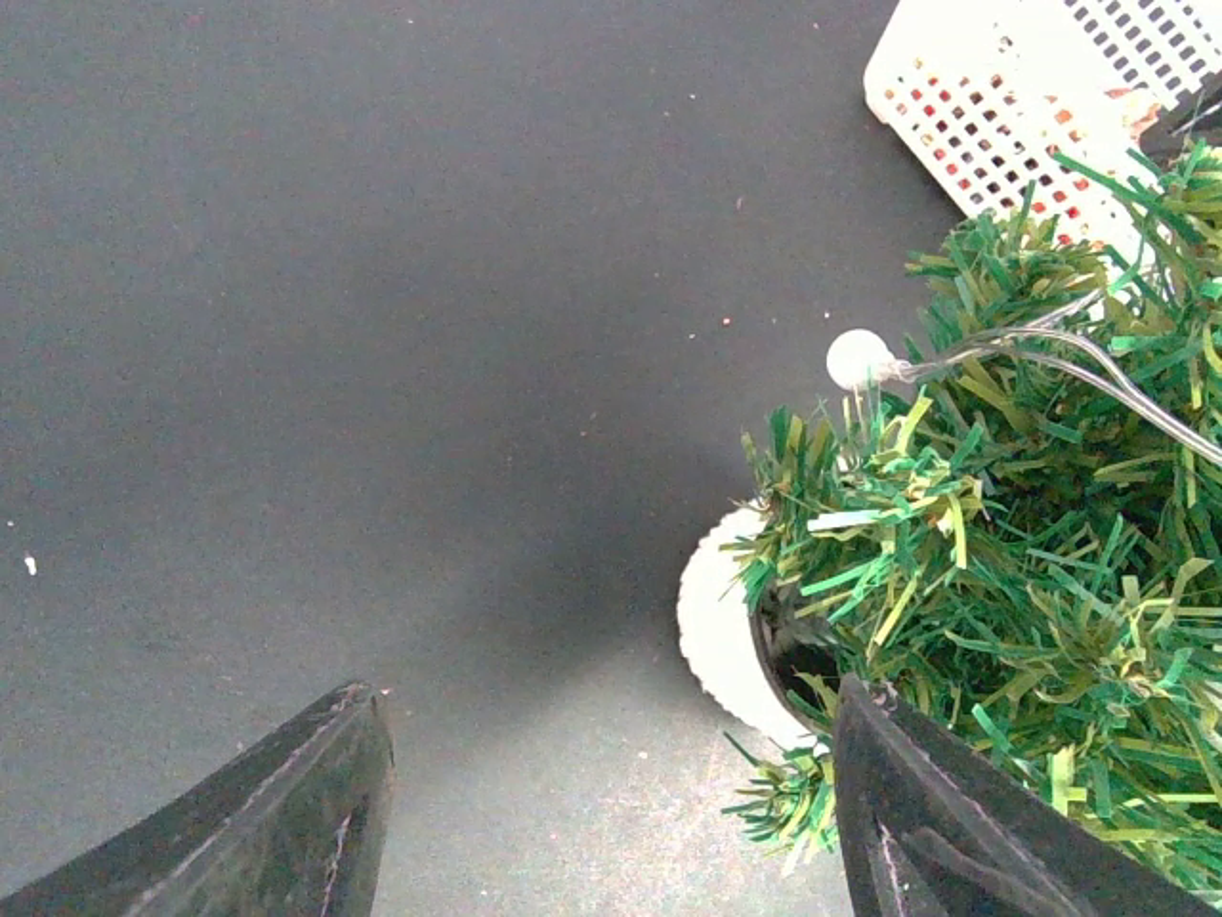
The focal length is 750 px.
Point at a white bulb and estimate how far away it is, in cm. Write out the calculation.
Position in the image: (860, 354)
Edge pixels: (829, 369), (886, 347)
Span in pixels = √((886 − 829)² + (369 − 347)²) = 61 px
Real span ≈ 1.5 cm
Depth = focal length × real span ÷ span in pixels = 750 × 1.5 ÷ 61 = 18.4 cm
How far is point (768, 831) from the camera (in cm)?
14.2
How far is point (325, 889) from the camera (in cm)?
7.9
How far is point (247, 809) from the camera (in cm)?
6.1
